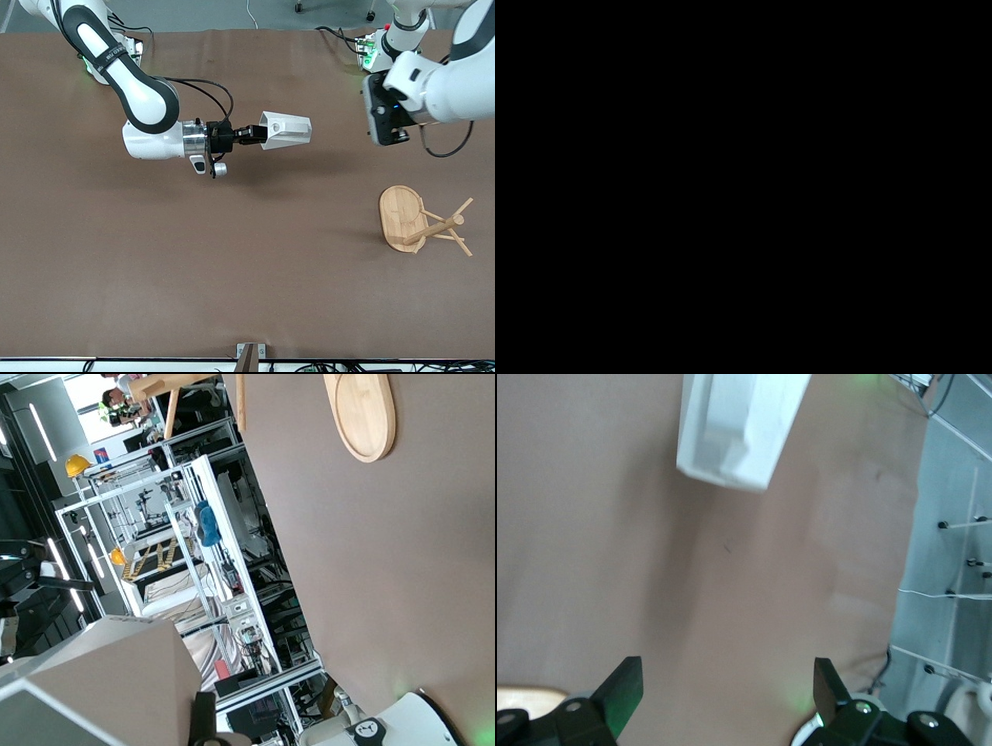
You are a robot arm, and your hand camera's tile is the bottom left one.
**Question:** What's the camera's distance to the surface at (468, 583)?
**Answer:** The camera depth at the surface at (468, 583) is 20.1in.

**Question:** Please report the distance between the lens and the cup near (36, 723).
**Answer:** Relative to the camera, the cup near (36, 723) sits at a depth of 5.1in.

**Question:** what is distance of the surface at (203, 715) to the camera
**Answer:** The surface at (203, 715) sits 5.4in from the camera.

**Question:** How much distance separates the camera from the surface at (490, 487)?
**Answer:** The image puts the surface at (490, 487) at a depth of 16.7in.

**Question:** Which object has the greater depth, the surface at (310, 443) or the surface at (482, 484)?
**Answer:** As for the surface at (310, 443) and the surface at (482, 484), the farther away is the surface at (310, 443).

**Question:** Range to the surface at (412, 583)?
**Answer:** The camera depth at the surface at (412, 583) is 25.1in.

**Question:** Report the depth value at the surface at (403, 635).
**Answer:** The camera's distance to the surface at (403, 635) comes out to 28.9in.

